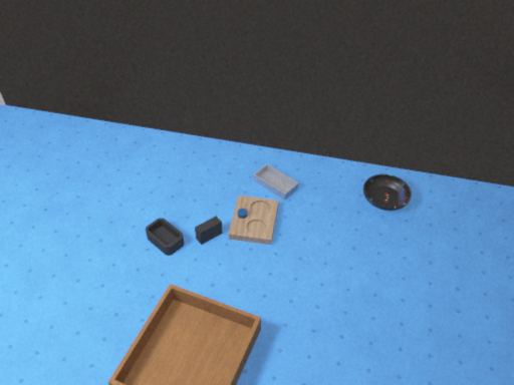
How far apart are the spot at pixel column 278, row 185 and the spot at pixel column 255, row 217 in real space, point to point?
about 11.4 cm
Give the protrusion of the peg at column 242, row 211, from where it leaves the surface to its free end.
about 1.0 cm
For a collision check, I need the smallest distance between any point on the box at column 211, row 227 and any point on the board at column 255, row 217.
about 1.4 cm
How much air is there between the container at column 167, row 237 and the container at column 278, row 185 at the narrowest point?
about 21.6 cm
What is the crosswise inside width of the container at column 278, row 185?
about 4.0 cm
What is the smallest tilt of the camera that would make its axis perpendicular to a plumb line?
about 46 degrees
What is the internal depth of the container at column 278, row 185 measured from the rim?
about 1.7 cm
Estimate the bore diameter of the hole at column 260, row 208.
about 4.3 cm
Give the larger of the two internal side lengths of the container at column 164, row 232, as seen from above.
about 6.1 cm
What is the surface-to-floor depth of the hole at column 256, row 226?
about 0.5 cm
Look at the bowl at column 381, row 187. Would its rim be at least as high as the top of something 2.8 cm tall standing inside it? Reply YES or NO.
NO
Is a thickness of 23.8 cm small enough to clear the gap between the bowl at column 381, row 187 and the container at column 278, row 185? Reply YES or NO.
NO
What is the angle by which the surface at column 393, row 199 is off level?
about 0 degrees
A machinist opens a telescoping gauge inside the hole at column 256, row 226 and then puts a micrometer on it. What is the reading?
about 3.9 cm
